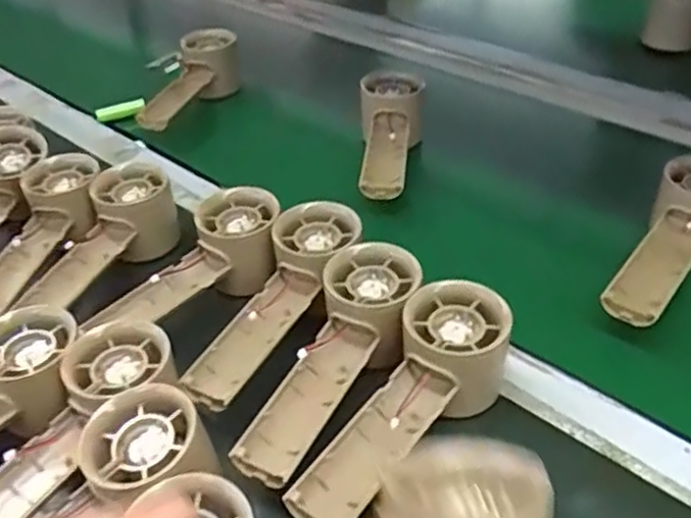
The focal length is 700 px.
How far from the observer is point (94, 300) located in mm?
456

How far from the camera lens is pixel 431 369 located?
0.38m

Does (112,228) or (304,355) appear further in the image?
(112,228)

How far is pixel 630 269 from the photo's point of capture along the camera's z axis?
18.18 inches

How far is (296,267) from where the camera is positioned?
44.7 cm

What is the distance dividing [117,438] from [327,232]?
19.0 cm

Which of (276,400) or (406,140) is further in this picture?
(406,140)

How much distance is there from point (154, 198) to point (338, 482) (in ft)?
0.85

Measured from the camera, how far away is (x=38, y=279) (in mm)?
468

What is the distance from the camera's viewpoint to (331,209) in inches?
18.47

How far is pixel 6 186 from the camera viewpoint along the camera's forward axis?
0.54 metres

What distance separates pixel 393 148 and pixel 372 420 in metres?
0.28

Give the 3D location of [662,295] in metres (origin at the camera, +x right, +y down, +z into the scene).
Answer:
(0.196, 0.022, 0.447)

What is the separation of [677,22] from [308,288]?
0.53m

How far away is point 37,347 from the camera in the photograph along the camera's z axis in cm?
39.4

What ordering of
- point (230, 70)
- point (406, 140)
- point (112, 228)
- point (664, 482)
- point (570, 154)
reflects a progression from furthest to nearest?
point (570, 154) > point (230, 70) > point (406, 140) > point (112, 228) > point (664, 482)

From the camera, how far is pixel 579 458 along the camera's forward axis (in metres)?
0.38

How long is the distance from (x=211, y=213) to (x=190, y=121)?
299 millimetres

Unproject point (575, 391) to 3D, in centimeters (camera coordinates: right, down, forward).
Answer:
(13.2, 7.6, 41.3)

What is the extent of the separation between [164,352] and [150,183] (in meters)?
0.19

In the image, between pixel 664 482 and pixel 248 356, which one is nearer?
pixel 664 482

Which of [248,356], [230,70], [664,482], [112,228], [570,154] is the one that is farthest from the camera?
[570,154]

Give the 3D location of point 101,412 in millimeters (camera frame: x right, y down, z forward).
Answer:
(-121, 76, 341)
